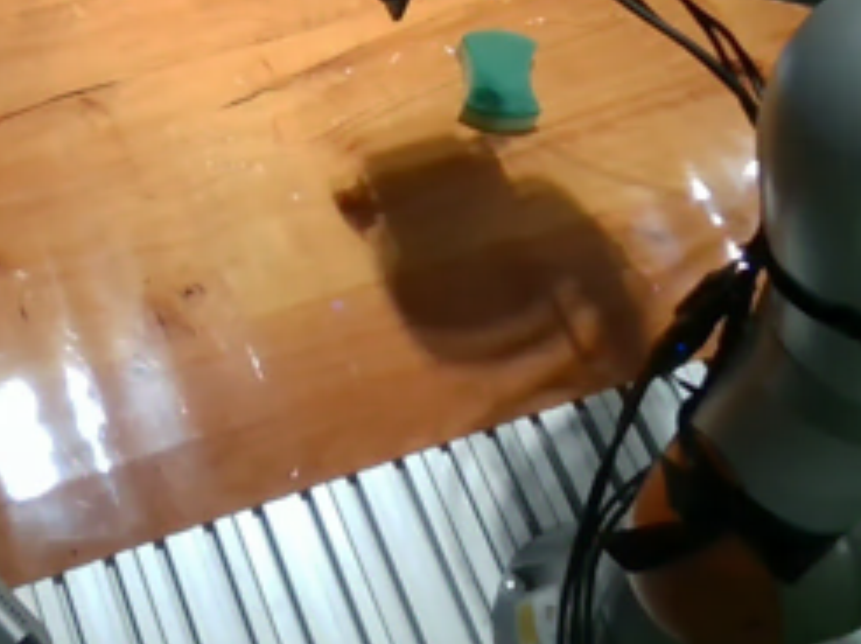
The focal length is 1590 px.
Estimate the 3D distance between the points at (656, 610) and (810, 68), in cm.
39.2
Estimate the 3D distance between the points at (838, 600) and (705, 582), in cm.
8.0
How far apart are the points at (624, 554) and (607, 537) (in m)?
0.024
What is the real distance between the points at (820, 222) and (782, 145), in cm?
4.0
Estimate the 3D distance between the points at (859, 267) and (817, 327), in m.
0.081
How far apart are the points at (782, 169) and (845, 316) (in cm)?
10.0
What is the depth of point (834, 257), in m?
0.755
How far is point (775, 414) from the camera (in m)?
0.884
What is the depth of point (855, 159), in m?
0.708
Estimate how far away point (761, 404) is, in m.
0.893
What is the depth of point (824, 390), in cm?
84.8
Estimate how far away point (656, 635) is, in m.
0.970
